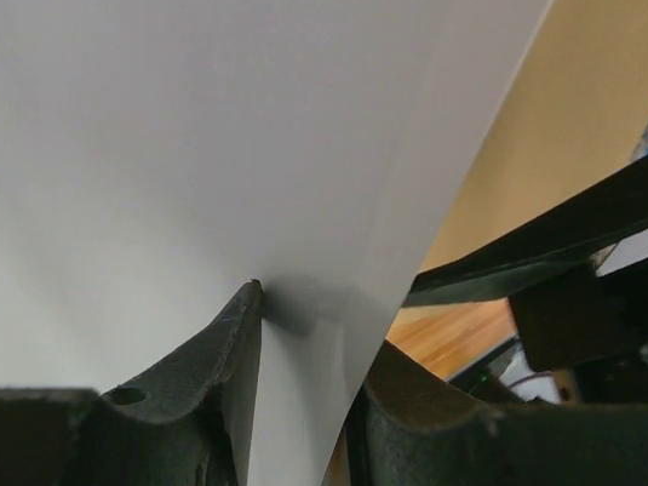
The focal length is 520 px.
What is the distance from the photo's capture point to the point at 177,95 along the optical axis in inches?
6.05

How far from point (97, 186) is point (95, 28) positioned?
5.0 cm

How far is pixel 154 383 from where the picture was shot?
0.255ft

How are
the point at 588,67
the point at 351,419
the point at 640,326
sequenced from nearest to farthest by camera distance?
the point at 351,419
the point at 640,326
the point at 588,67

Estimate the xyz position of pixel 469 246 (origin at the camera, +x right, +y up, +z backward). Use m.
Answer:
(0.106, -0.003, -0.391)

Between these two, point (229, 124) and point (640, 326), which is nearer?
point (229, 124)

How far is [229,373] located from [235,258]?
0.078 metres

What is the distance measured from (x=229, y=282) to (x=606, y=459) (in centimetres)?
13.6

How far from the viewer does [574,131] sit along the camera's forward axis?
15.04 inches

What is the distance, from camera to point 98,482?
1.33 inches

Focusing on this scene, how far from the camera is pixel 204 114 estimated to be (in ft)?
0.506

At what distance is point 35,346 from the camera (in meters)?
0.198

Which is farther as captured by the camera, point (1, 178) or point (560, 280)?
point (560, 280)

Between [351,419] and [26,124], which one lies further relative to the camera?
[26,124]

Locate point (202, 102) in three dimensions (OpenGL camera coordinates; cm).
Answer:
(-3.6, 4.2, -15.3)

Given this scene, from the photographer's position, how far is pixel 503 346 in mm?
704

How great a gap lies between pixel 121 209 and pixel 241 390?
0.104 meters

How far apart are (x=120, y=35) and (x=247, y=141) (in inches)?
1.89

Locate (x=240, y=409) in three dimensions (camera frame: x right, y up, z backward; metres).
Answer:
(-0.014, -0.028, -0.088)

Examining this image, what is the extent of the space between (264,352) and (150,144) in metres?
0.073

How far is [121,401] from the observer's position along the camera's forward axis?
0.223ft

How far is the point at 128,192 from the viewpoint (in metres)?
0.169

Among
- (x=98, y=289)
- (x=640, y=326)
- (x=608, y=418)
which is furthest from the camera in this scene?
(x=640, y=326)
